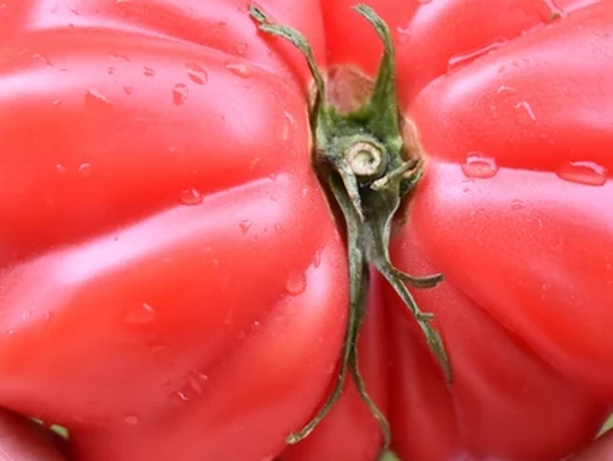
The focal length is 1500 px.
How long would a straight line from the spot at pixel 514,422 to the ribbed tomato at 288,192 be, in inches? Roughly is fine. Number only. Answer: 2
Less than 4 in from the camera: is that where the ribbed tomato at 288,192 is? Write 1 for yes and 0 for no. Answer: 0
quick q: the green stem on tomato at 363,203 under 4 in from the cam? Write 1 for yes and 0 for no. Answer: 0
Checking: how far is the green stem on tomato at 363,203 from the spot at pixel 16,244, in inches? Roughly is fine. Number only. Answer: 2
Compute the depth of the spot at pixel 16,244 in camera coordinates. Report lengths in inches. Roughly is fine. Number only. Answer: 9
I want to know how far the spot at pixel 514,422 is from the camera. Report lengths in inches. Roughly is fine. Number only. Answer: 9
